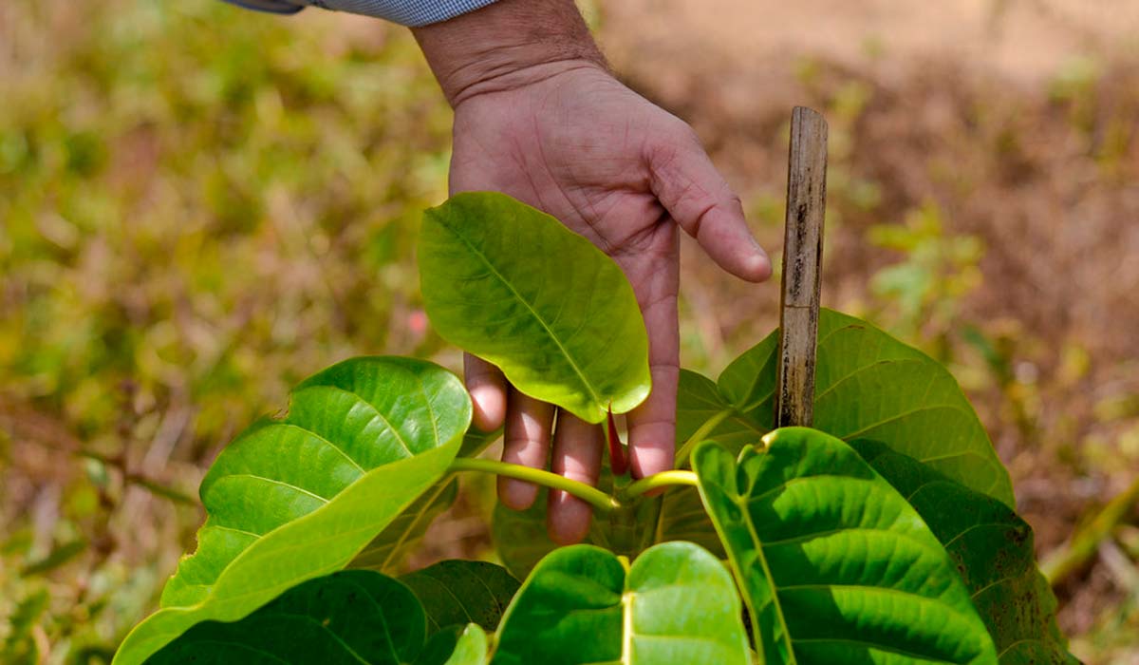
Hey, how wide's the plant stem at <539, 478>? Measure in cm. Digits only.
0.6
Range to the wooden stake at <801, 268>? Measure in cm. Digits only.
68.5
What size is the plant stem at <539, 478> along its longest edge? Measure in cm. Digits only.
6.9
Determine whether the wooden stake at <801, 268> is wider than 4cm. Reply YES or NO.
NO
How far back from the lens is the large green leaf at <856, 403>? Measure in cm. Digits only.
72.2
